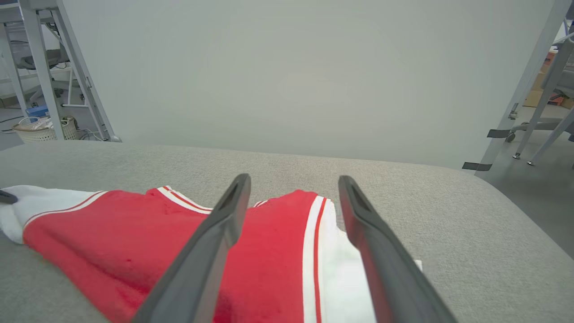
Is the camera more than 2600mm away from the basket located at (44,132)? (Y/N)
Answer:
N
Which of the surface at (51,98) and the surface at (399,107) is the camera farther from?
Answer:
The surface at (51,98)
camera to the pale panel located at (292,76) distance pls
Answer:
About 553mm
